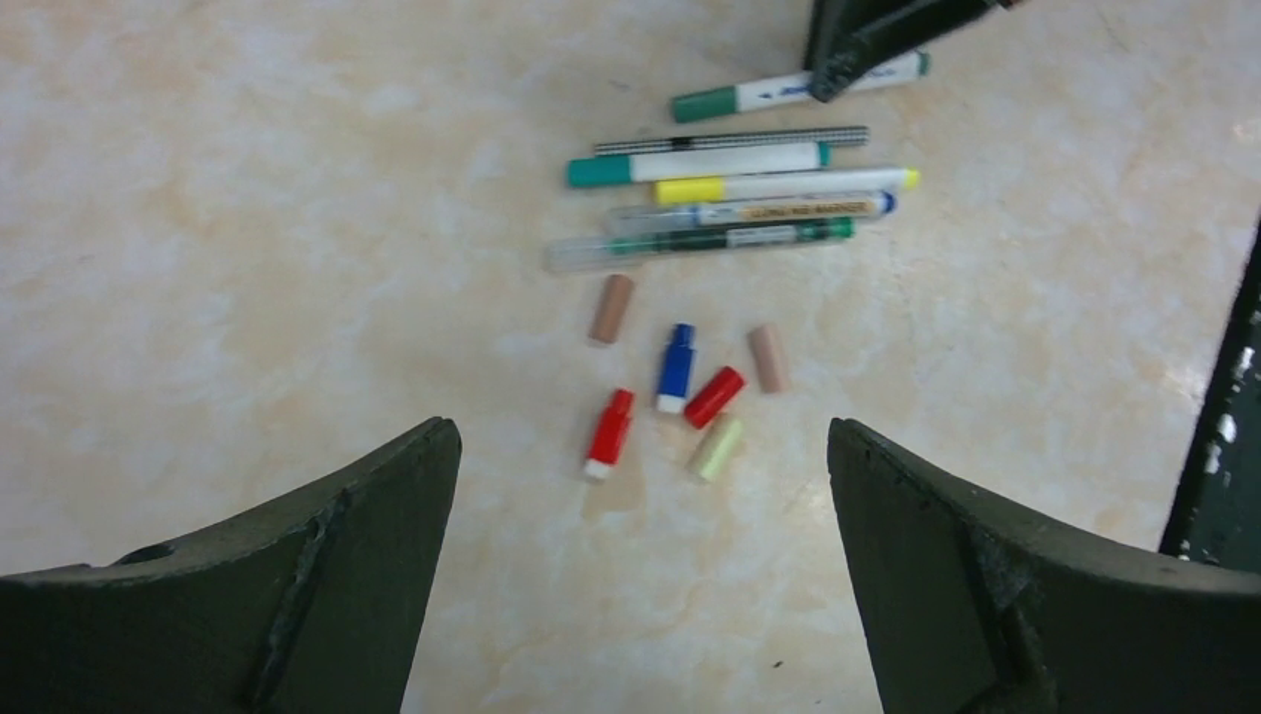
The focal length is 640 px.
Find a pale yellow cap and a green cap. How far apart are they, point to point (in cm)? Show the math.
Pale yellow cap: at (680, 189), depth ≈ 29.6 cm
Green cap: at (702, 104), depth ≈ 30.5 cm
Offset across the image ≈ 4.5 cm
Depth offset = 30.5 - 29.6 = 0.9 cm
Distance = sqrt(offset across the image^2 + depth offset^2) = sqrt(4.5^2 + 0.9^2) = 4.6 cm
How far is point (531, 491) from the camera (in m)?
0.290
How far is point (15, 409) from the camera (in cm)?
29.2
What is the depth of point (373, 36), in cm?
31.3
